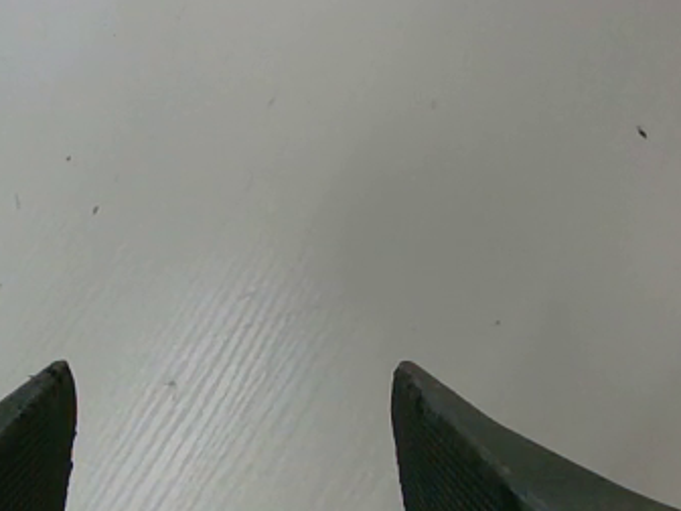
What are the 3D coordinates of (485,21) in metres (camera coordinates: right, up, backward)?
(0.055, 0.090, -0.317)

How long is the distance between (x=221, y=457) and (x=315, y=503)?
0.04 m

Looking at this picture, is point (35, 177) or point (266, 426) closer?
point (266, 426)

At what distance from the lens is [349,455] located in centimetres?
28.9

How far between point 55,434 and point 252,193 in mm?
201

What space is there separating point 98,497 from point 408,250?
0.15 meters

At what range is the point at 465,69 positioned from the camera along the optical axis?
31.4 cm

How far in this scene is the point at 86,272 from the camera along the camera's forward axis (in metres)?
0.32

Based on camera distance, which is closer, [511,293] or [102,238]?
[511,293]

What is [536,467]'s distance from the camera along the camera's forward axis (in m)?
0.10

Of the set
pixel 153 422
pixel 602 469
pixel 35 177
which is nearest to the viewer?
pixel 602 469

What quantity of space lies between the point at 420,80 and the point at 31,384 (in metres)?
0.23

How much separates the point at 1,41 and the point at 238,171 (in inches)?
5.52

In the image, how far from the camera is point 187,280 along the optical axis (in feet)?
1.03

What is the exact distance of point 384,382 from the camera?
29.3 cm

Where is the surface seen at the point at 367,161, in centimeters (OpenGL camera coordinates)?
(1.0, 3.6, -31.3)

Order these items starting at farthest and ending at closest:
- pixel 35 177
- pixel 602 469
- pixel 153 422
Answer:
pixel 35 177, pixel 153 422, pixel 602 469

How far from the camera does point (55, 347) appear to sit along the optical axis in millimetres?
319

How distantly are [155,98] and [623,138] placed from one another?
18.6 centimetres

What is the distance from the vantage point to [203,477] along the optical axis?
0.973ft

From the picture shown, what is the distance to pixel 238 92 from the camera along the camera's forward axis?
1.082 ft

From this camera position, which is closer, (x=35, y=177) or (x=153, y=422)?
(x=153, y=422)

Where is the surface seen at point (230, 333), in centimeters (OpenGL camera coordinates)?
(-4.4, -3.1, -30.7)
